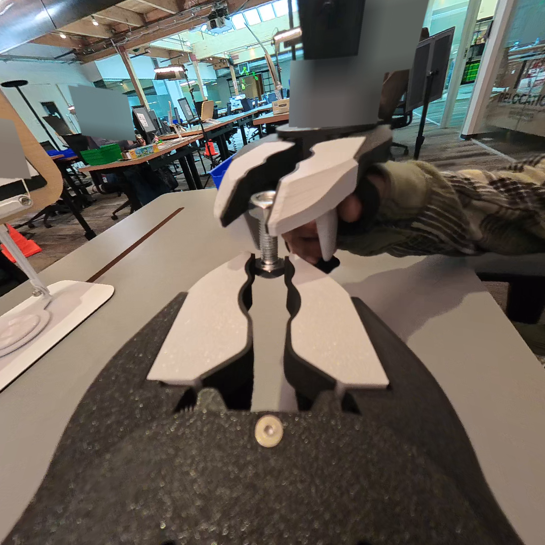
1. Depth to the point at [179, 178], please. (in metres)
The camera is 4.394 metres from the point at [179, 178].
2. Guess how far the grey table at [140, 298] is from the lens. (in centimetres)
Roughly 34.9 centimetres.
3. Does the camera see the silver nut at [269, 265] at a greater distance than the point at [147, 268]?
no
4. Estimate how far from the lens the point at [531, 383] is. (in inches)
Roughly 7.0 inches.
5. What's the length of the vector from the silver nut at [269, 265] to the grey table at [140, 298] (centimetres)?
roughly 30.2 centimetres
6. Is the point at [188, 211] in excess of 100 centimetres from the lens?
no
